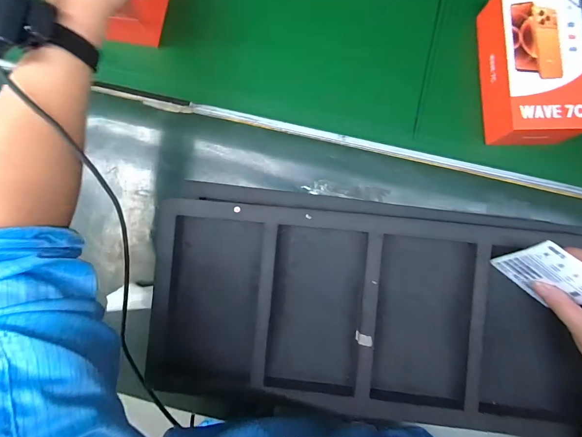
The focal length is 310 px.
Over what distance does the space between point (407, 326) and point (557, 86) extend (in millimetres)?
331

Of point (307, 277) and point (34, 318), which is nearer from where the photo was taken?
point (34, 318)

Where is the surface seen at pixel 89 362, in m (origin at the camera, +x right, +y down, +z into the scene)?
(-0.148, 0.105, 0.235)

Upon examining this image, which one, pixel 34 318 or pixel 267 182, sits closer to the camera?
pixel 34 318

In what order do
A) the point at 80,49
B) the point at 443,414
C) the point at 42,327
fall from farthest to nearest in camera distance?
1. the point at 443,414
2. the point at 80,49
3. the point at 42,327

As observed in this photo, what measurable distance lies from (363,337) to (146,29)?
1.564 ft

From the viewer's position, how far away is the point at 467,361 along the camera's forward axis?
1.098 feet

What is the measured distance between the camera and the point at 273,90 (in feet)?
1.76

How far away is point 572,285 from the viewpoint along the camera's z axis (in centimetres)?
29.7

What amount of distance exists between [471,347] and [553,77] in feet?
1.06

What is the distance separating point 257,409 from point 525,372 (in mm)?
321

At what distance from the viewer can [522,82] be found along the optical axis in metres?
0.34

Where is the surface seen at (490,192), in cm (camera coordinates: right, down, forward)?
(25.6, -3.3, 38.9)

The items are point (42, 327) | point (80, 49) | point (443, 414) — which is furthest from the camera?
point (443, 414)

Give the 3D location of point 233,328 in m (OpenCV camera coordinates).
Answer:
(-0.071, 0.137, 0.393)

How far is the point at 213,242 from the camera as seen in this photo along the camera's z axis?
1.259ft

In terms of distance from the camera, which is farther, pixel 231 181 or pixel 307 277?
pixel 231 181

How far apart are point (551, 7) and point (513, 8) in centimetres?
4.8

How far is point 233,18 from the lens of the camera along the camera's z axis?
55.1 cm

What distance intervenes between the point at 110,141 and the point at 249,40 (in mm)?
294

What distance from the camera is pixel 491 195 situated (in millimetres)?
389

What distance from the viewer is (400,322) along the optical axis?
0.37 meters

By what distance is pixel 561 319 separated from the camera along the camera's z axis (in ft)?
0.99
